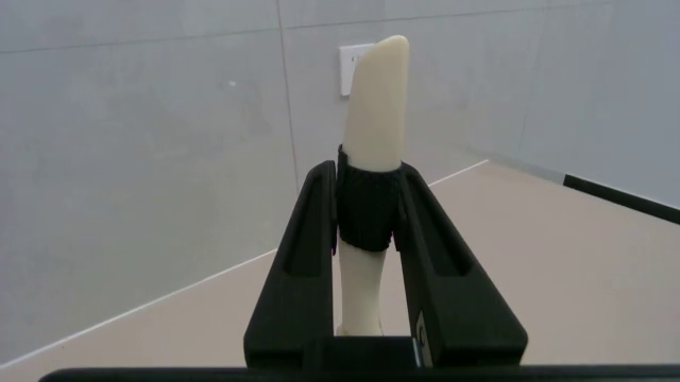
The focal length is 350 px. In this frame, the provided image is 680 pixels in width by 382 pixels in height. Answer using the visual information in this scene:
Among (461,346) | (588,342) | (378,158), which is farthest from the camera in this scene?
(588,342)

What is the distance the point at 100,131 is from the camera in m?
0.439

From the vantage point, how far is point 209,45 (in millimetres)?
459

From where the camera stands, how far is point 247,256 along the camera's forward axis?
661 millimetres

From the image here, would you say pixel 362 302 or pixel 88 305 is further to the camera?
pixel 88 305

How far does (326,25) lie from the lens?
0.538 m

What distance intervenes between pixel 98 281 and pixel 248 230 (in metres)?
0.238

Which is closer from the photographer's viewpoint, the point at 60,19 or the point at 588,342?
the point at 60,19

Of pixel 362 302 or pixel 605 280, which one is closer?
pixel 362 302

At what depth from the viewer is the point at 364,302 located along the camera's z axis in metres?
0.131

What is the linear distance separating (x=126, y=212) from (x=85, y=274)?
0.105 m

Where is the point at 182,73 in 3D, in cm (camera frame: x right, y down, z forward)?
(-20.5, -16.4, 45.8)

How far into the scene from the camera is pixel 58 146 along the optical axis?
1.388 ft

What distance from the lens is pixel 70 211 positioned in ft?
1.512

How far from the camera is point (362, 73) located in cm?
10.5

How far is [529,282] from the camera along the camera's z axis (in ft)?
2.004

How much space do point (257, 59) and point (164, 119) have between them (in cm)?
15.7

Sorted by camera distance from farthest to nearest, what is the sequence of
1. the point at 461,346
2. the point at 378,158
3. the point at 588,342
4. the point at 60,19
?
the point at 588,342 → the point at 60,19 → the point at 378,158 → the point at 461,346

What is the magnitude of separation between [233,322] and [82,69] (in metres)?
0.403

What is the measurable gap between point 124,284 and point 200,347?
0.155 metres

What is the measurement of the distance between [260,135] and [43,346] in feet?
1.446

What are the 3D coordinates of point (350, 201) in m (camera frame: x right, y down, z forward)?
(0.004, 0.001, 0.110)

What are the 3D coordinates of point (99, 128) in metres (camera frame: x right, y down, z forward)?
(-0.302, -0.087, 0.438)
